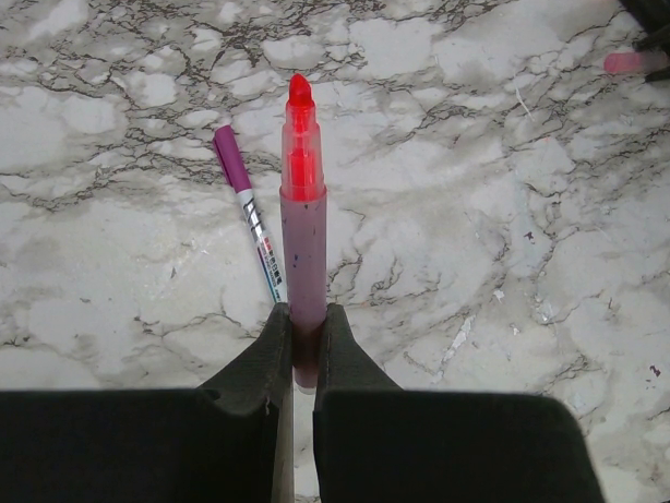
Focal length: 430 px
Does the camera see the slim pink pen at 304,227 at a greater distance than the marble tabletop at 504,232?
no
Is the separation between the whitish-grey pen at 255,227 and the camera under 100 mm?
no
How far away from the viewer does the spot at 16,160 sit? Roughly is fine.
Roughly 262 mm from the viewpoint.
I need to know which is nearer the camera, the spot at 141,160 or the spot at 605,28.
The spot at 141,160 is closest.
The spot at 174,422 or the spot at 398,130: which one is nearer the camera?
Going with the spot at 174,422.
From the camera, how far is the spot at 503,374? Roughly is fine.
I'd estimate 293 mm.
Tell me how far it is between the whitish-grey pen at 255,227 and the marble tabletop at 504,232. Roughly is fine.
Around 170 mm, point to point.
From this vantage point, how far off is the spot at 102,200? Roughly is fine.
It's roughly 267 mm from the lens.
